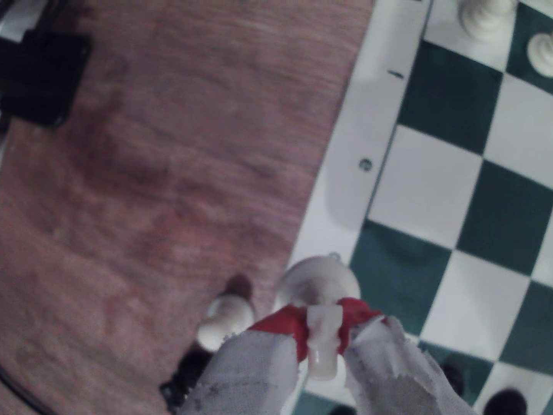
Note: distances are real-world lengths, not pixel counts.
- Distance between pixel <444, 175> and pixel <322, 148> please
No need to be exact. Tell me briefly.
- Somewhere around 5 cm.
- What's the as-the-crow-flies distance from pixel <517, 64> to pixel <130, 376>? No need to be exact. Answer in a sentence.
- It's about 22 cm.
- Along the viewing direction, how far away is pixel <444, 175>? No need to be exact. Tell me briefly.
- Approximately 17 cm.
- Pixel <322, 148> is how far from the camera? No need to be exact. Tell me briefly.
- Estimated at 18 cm.
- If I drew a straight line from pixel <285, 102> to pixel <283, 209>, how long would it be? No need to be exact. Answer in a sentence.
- It comes to 4 cm.
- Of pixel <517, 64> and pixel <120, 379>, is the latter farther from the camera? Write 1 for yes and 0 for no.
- 1
